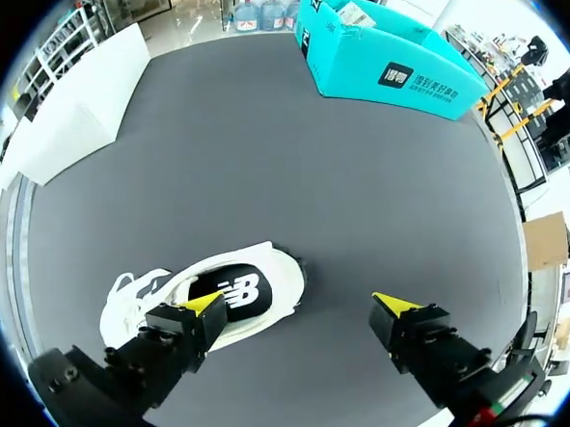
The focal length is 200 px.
Question: distance camera the spot at (424,301)
Report lengths in inches.
Answer: It's roughly 9.3 in from the lens.

Question: I need to know: is the spot at (347,384) over 5 in from the camera?
Answer: Yes

Question: How far from the camera would you say the spot at (445,147) is? Report lengths in inches.
Answer: 12.7 in, roughly.

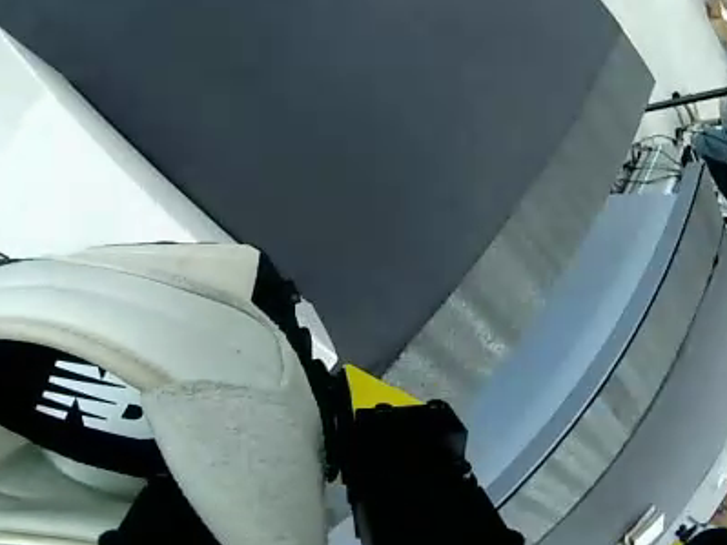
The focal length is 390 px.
Question: distance camera the spot at (345,106)
Report lengths in inches.
Answer: It's roughly 14.2 in from the lens.

Question: I need to know: is the spot at (563,374) over 20 in from the camera?
Answer: Yes

Question: How far from the camera would you say the spot at (312,296) is? Report lengths in inches.
Answer: 15.1 in, roughly.

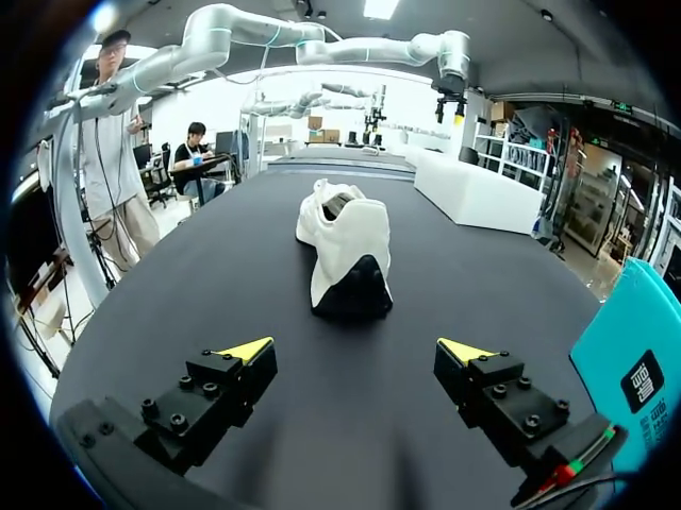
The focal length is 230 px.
Question: distance camera the spot at (407,378)
Report lengths in inches.
Answer: It's roughly 6.9 in from the lens.

Question: I need to know: is the spot at (381,167) over 74 in from the camera?
Answer: No

Question: How far from the camera would you say the spot at (465,103) is? Report lengths in inches.
Answer: 20.7 in, roughly.

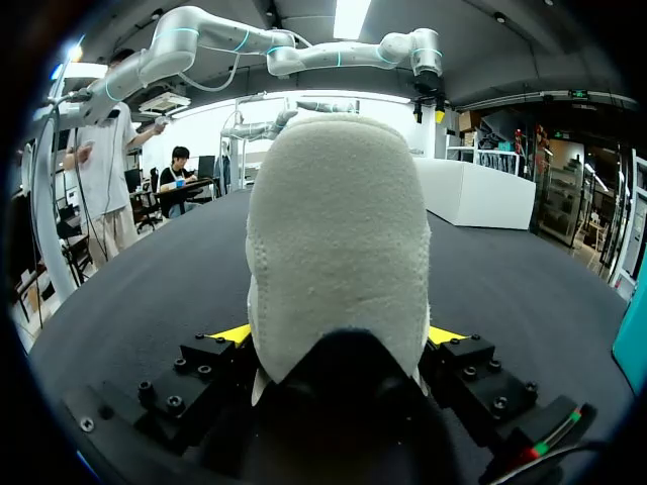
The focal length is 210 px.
Question: distance camera the spot at (175,271)
Report lengths in inches.
Answer: It's roughly 8.1 in from the lens.

Question: I need to know: is the spot at (483,244) over 20 in from the camera?
Answer: No

Question: How far from the camera would you say the spot at (377,96) is? Report lengths in inches.
Answer: 150.4 in, roughly.

